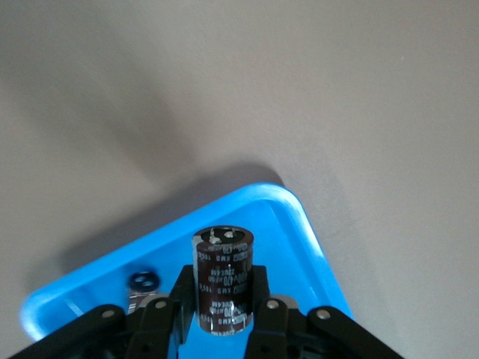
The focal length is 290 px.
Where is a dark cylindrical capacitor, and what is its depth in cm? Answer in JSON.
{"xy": [221, 247], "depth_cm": 13.0}
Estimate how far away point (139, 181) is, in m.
0.25
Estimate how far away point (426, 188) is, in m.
0.27
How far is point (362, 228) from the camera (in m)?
0.28
